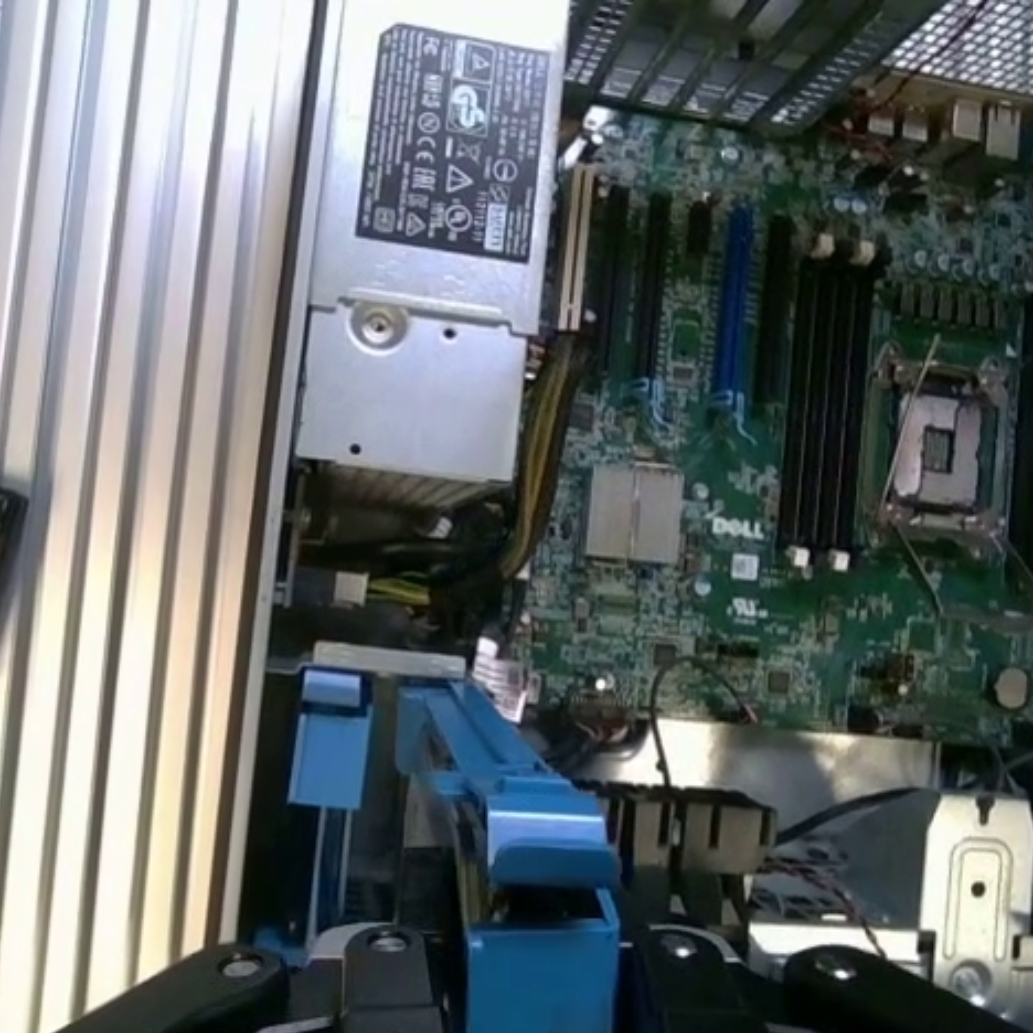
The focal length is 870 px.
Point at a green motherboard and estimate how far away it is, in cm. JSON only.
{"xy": [908, 634], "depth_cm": 41.9}
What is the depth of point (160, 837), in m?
0.397
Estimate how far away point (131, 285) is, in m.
0.398
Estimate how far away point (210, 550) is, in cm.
40.1
